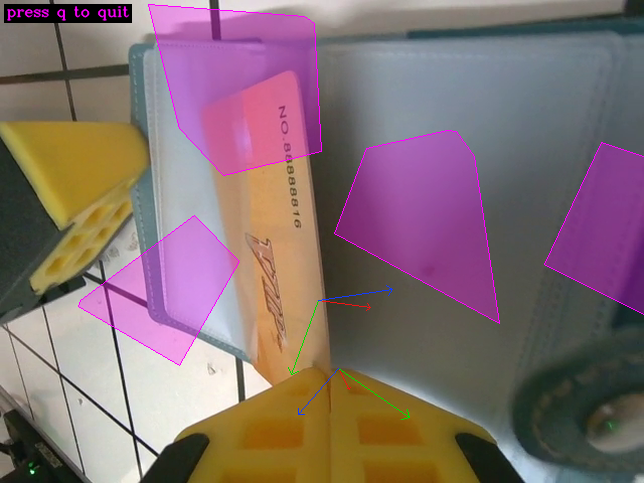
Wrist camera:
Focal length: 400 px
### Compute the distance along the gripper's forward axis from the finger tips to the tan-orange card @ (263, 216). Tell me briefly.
Looks like 2.1 cm.

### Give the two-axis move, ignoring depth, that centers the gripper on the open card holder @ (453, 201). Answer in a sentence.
Go 2.7 cm to the right and 4.2 cm up.

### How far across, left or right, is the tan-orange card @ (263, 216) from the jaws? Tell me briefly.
1.6 cm to the left or so.

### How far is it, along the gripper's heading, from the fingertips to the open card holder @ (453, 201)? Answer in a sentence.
It's 1.5 cm.

